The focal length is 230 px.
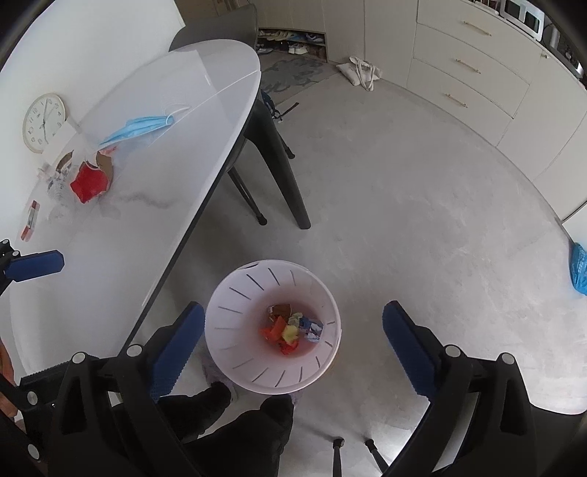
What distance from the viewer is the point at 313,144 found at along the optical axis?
118.3 cm

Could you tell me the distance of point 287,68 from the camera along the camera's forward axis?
1.613m

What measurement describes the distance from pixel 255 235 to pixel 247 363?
0.667 meters

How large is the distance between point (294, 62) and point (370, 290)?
2.055 metres

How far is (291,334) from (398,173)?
0.939 metres

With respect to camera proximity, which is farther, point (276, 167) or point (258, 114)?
point (276, 167)

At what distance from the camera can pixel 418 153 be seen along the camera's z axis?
3.504ft

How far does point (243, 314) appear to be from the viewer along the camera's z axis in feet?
1.637

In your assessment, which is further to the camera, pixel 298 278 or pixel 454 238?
pixel 454 238

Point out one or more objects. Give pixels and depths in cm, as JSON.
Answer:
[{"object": "dark chair", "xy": [273, 154], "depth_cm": 54.6}]

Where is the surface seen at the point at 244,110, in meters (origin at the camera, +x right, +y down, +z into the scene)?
(-0.064, -0.174, 0.263)

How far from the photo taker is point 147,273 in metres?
0.194

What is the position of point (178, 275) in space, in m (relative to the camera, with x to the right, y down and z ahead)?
(-0.551, 0.171, 0.991)

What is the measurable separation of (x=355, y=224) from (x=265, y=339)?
0.630 meters

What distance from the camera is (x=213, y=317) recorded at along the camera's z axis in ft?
1.298

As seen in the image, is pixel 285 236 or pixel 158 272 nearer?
pixel 158 272

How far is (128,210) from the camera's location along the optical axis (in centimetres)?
23.3

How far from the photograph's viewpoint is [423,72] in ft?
3.373
